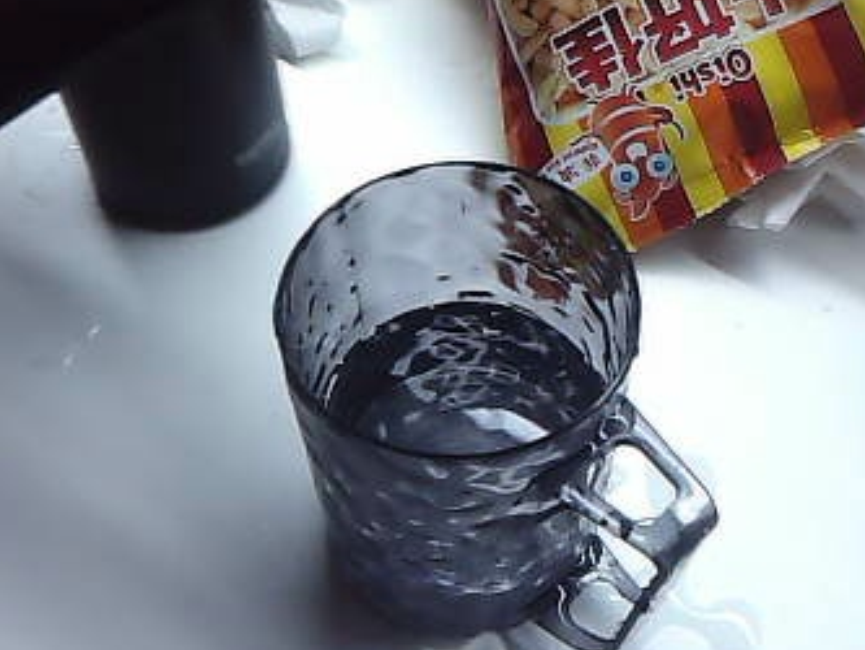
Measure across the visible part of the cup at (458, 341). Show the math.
Actual size ≈ 12.3 cm
Edges: (402, 173), (559, 639)
Size in the image = sqrt((559 - 402)^2 + (639 - 173)^2) = 492 px
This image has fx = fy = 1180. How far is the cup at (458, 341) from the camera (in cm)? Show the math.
Distance = focal length * actual size / size in the image = 1180 * 12.3 / 492 = 29.5 cm
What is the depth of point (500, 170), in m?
0.266
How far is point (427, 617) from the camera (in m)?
0.291
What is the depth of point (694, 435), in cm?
33.6
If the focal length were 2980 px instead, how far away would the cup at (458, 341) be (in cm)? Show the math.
Distance = focal length * actual size / size in the image = 2980 * 12.3 / 492 = 74.5 cm
